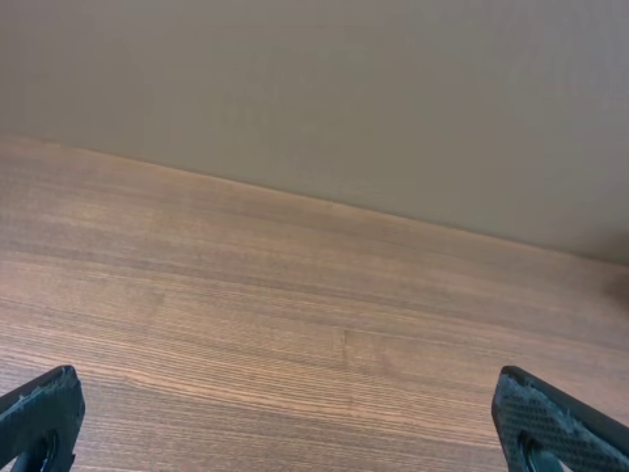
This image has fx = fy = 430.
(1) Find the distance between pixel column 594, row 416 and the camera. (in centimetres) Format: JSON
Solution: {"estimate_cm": 7.2}
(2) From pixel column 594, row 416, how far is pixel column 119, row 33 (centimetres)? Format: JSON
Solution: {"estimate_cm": 57.7}
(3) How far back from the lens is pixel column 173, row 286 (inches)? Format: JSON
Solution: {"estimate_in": 14.9}
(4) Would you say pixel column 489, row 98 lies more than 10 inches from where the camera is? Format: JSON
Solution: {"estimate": true}
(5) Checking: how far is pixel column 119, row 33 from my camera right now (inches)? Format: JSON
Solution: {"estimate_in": 19.5}
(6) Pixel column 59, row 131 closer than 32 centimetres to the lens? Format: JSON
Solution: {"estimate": false}
